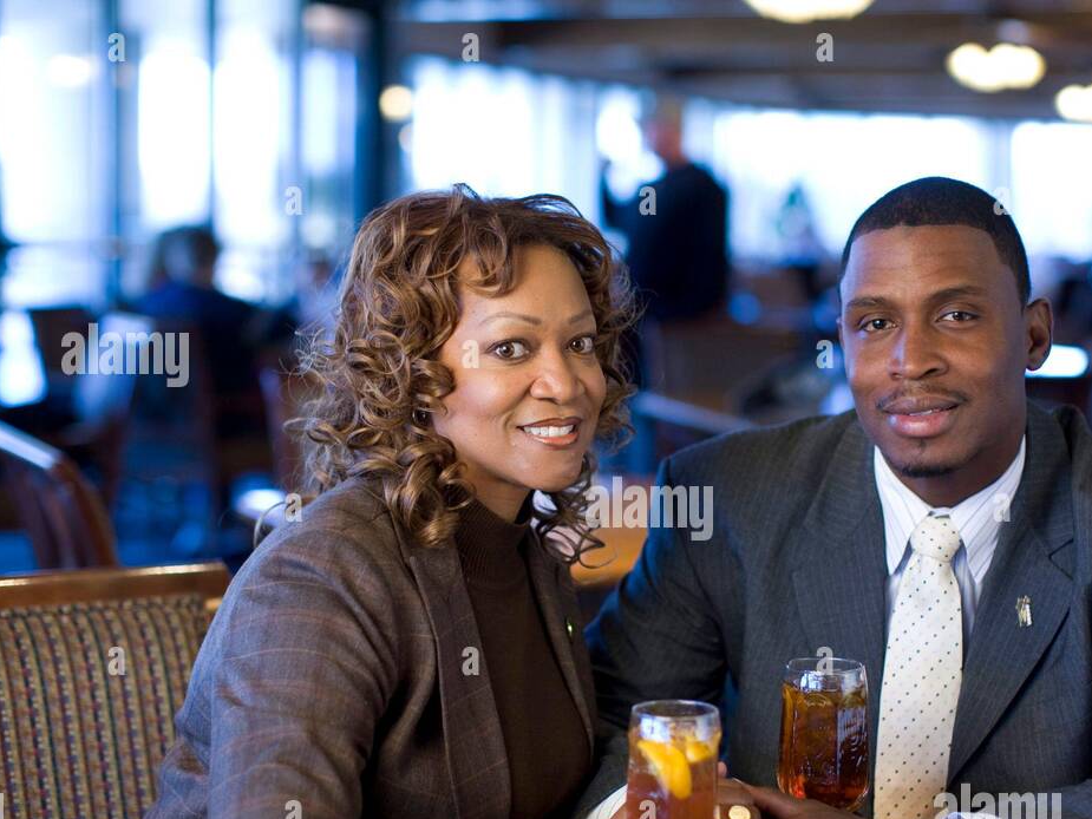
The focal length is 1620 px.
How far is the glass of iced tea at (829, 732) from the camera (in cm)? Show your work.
Opposite edges: (830, 656), (822, 803)
Physical span ≈ 14.1 cm
Apparent span = √((830 − 822)² + (803 − 656)²) = 147 px
Distance from the camera = focal length × physical span ÷ apparent span = 1620 × 14.1 ÷ 147 = 155.4 cm
